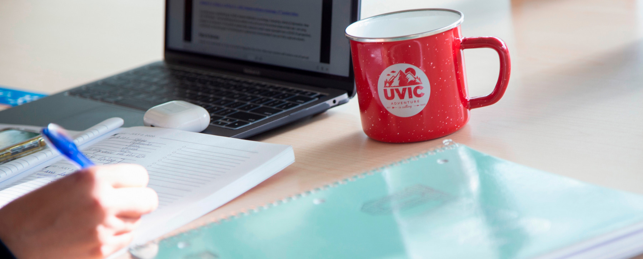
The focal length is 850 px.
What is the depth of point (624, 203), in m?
0.505
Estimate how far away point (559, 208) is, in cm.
50.9
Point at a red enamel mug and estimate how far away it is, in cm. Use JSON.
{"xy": [417, 73], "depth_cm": 63.2}
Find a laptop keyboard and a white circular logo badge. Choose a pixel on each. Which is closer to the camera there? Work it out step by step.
Laptop keyboard: pixel (200, 92), depth: about 82.8 cm
White circular logo badge: pixel (404, 89), depth: about 63.6 cm
Depths: 63.6 < 82.8
Answer: white circular logo badge
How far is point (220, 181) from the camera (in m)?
0.597
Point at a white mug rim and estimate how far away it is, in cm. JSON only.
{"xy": [404, 36], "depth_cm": 62.2}
